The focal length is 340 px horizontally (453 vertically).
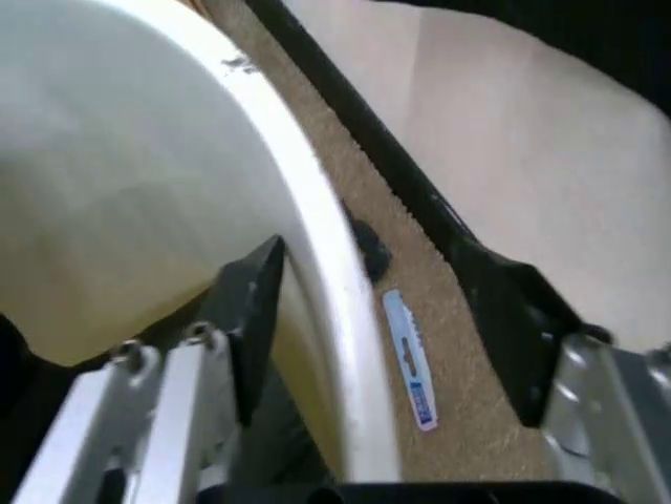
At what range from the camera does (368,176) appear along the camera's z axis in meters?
0.400

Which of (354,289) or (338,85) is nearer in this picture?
(354,289)

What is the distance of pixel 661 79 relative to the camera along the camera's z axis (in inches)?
5.94

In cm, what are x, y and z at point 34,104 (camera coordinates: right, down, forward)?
(-12.7, -4.7, 14.5)

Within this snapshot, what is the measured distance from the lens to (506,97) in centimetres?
22.2

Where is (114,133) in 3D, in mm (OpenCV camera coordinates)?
(-95, -39, 149)

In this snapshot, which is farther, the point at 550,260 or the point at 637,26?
the point at 550,260

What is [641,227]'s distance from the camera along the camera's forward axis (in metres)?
0.190

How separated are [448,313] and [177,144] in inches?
11.67

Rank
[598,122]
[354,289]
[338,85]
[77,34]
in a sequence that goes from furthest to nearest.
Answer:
[338,85], [598,122], [77,34], [354,289]

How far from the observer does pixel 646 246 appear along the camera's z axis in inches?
7.56

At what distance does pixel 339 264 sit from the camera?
0.088m

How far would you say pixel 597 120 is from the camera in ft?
0.603

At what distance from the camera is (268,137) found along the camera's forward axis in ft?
0.327

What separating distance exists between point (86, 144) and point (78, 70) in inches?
1.19

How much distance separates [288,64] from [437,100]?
0.238 m

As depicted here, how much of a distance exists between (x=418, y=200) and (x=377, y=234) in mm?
53

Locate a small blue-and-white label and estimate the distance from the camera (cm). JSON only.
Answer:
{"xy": [411, 362], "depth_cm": 34.3}
